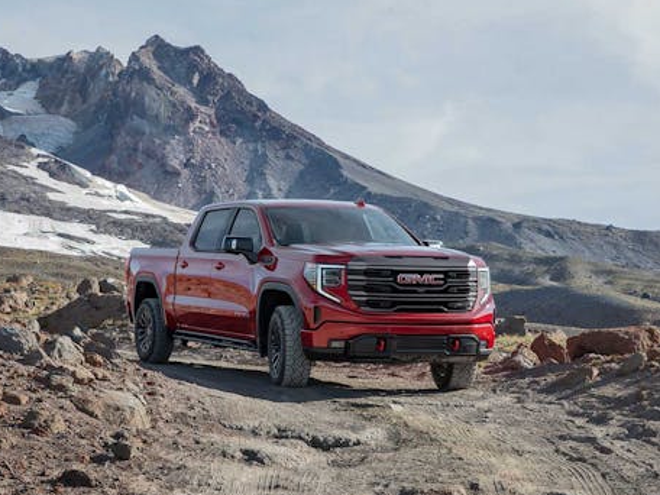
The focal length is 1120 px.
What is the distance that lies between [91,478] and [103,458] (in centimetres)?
72

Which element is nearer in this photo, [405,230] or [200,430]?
[200,430]

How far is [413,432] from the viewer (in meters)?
9.73

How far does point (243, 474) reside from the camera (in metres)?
7.93

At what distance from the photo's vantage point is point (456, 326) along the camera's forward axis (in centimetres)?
1171

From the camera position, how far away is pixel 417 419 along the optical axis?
34.3 ft

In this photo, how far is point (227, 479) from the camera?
303 inches

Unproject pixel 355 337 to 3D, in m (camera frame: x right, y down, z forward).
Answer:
(0.26, 0.92, 11.37)

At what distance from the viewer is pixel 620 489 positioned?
7715 mm

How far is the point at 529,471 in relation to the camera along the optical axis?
8268 mm

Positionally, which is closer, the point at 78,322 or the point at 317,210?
the point at 317,210

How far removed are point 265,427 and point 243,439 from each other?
1.66ft

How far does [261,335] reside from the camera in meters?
12.4

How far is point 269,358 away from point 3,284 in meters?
31.1

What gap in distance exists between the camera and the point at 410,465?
27.3 feet

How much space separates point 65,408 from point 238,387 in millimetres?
3776

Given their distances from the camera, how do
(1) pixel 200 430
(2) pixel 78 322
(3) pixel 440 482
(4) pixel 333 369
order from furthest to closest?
(2) pixel 78 322 > (4) pixel 333 369 > (1) pixel 200 430 > (3) pixel 440 482

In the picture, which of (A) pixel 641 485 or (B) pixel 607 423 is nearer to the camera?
(A) pixel 641 485

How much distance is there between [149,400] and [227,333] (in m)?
2.84

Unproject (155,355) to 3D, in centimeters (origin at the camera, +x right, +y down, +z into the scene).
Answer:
(-225, 139, 1451)

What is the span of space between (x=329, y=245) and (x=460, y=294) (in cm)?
154

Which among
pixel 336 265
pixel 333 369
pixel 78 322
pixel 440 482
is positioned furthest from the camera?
pixel 78 322

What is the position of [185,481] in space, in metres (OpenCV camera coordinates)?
(-0.98, 1.58, 7.60)
